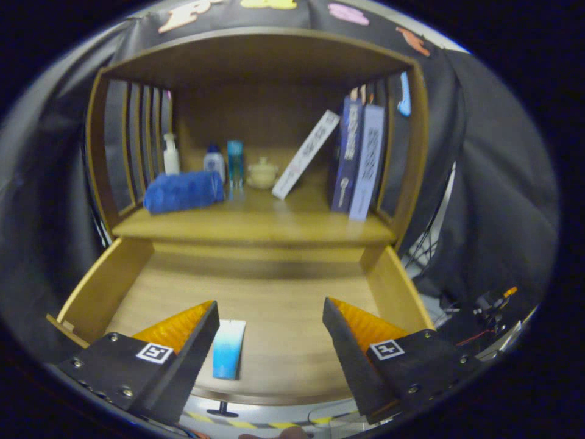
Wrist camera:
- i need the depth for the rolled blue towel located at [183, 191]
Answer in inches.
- 13.9 in
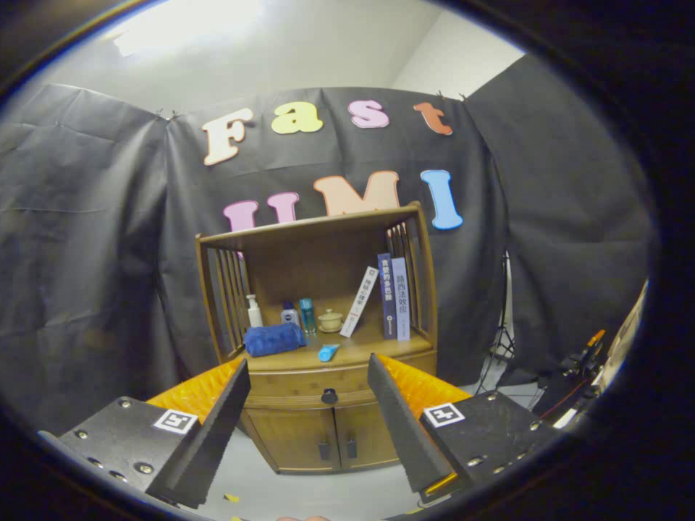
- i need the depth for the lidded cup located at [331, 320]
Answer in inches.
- 29.8 in
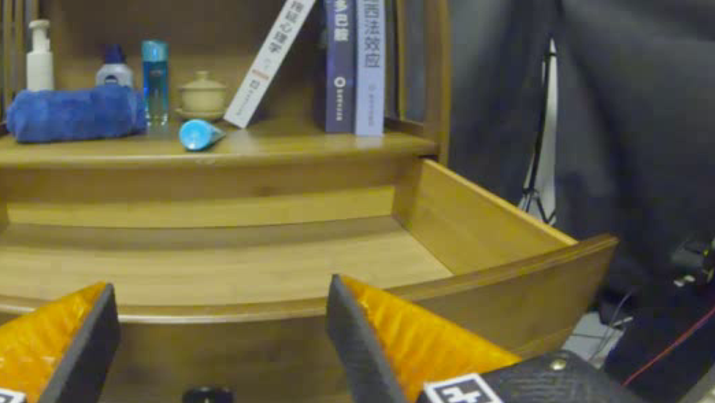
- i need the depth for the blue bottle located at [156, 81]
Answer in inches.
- 23.5 in
